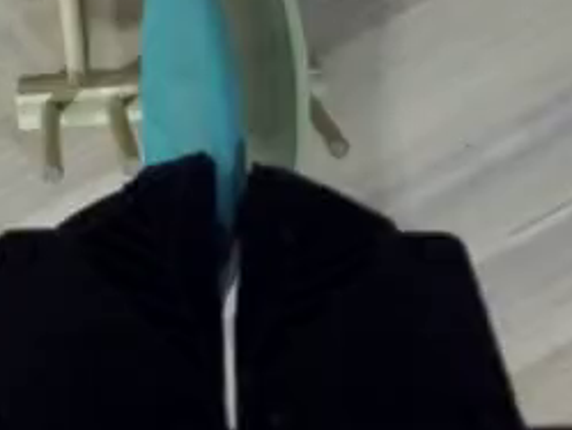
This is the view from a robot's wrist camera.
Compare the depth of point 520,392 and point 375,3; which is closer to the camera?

point 375,3

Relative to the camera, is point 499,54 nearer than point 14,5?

No.

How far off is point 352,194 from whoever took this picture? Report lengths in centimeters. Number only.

39.6

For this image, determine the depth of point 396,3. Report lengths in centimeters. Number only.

35.2

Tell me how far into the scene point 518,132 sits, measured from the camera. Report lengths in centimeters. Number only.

40.2

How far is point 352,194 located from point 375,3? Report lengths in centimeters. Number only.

9.2

